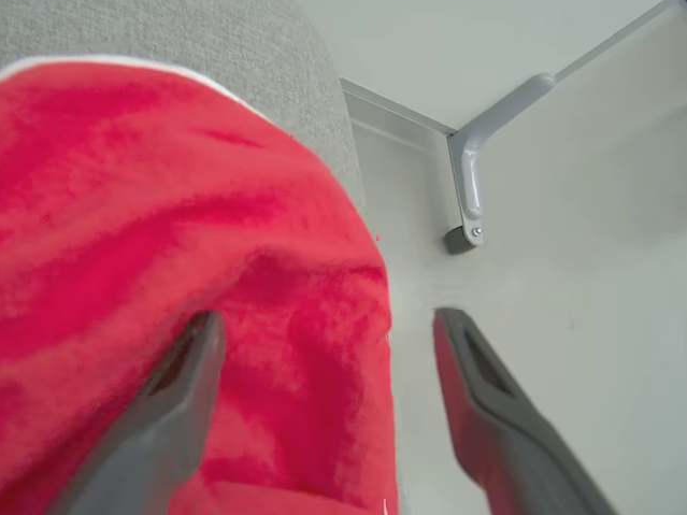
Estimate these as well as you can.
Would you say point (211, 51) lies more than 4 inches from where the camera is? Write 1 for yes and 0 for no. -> 1
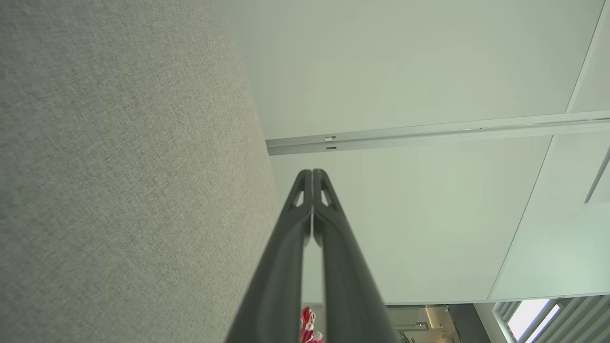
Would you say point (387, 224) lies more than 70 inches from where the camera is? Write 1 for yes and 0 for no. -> 0
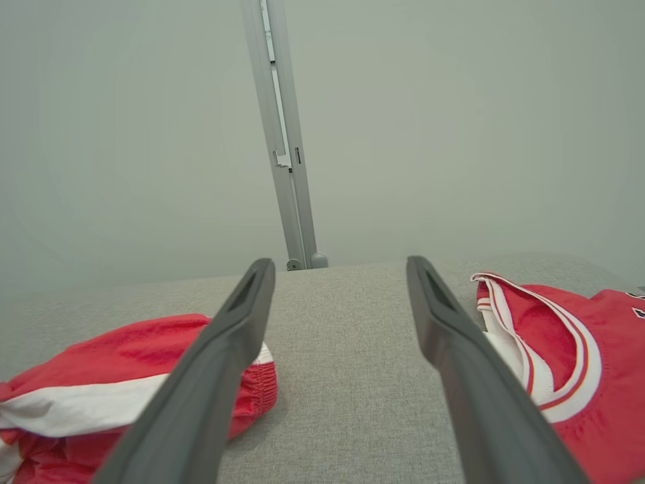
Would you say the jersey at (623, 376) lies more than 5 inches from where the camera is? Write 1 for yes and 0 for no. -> 1
